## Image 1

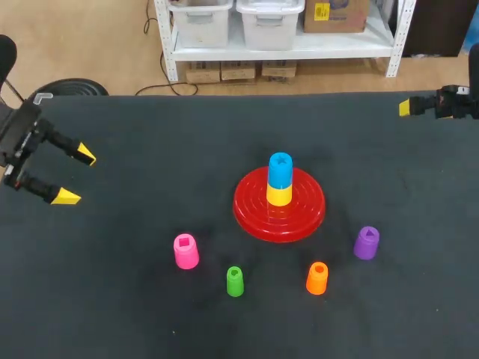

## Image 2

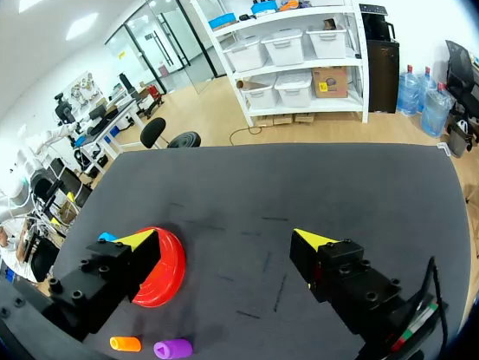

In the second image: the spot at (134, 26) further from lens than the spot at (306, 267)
Yes
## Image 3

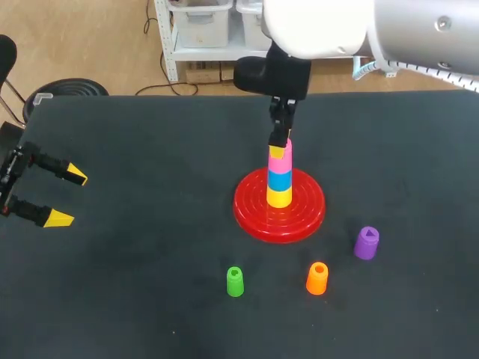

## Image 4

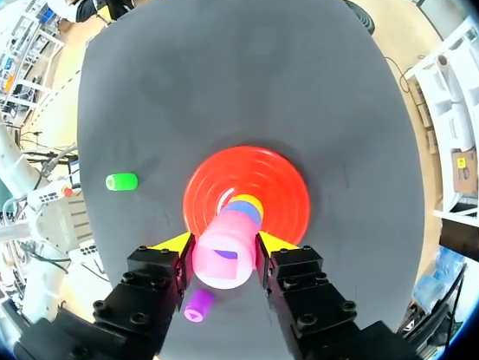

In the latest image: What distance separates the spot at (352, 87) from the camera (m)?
The scene depth at the spot at (352, 87) is 0.218 m.
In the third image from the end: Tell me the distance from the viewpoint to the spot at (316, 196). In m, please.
The photo places the spot at (316, 196) at a depth of 0.291 m.
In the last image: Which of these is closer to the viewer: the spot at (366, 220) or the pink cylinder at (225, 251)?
Looking at the spot at (366, 220) and the pink cylinder at (225, 251), the camera sits closer to the pink cylinder at (225, 251).
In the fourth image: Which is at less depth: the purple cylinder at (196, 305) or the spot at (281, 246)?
Comparing the purple cylinder at (196, 305) with the spot at (281, 246), the nearer to the camera is the spot at (281, 246).
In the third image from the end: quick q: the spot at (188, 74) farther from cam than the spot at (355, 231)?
Yes
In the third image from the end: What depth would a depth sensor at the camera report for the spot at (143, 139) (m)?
The spot at (143, 139) appears at a camera distance of 1.193 m.
